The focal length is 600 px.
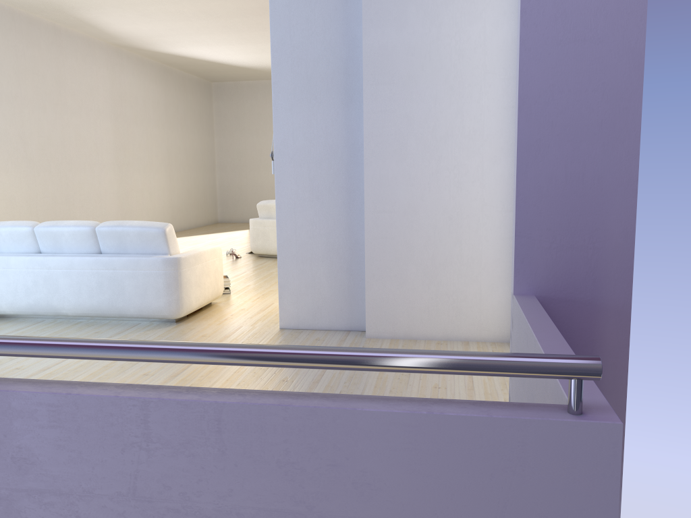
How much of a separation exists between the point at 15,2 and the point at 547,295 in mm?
8634

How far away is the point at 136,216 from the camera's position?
1161cm

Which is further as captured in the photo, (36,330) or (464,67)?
(36,330)

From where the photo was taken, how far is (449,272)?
4.31 m

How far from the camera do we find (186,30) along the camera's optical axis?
32.1 feet

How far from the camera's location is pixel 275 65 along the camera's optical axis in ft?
14.8

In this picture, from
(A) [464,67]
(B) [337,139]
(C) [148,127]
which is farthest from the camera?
(C) [148,127]

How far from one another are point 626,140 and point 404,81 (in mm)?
2353

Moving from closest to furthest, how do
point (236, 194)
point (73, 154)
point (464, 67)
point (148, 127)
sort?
1. point (464, 67)
2. point (73, 154)
3. point (148, 127)
4. point (236, 194)

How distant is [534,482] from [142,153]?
11.8m

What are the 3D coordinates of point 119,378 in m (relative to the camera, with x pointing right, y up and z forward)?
(-1.39, -0.73, 3.68)

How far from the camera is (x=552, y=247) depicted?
2134mm

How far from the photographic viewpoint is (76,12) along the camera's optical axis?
8.60 m

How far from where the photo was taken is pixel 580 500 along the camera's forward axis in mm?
1097

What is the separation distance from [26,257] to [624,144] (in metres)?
4.78

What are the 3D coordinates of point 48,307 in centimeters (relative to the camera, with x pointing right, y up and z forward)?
(-254, -41, 512)

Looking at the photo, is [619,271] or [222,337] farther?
[222,337]

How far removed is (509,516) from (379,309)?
10.9 ft

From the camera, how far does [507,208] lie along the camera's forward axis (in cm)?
418

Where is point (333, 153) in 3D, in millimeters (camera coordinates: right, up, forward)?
(-94, 798, 4523)

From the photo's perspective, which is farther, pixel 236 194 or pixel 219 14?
pixel 236 194

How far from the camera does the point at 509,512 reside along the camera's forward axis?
1123 millimetres

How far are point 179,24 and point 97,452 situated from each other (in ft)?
30.6
